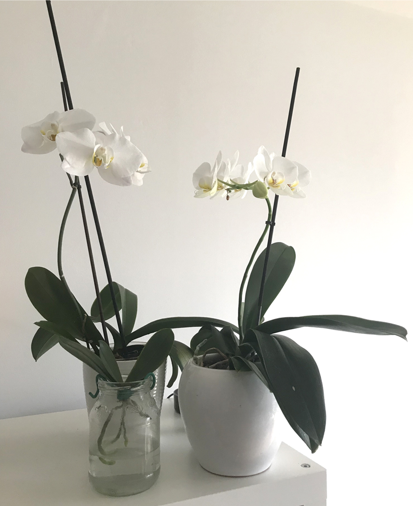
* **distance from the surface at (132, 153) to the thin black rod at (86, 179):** 0.09 meters
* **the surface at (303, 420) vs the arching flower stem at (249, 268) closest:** The surface at (303, 420)
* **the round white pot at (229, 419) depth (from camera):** 0.95 meters
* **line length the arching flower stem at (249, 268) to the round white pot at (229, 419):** 0.21 meters
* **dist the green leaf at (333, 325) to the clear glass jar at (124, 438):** 0.32 meters
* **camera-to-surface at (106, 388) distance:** 0.95 meters
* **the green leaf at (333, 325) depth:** 0.93 meters
